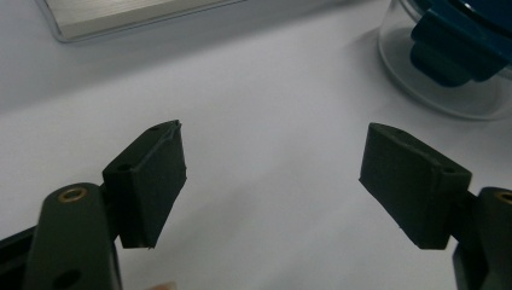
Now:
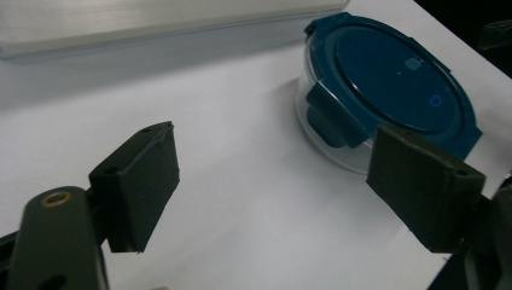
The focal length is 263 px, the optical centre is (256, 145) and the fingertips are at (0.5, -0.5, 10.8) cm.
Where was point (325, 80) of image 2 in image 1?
[435, 7]
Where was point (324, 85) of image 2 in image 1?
[436, 12]
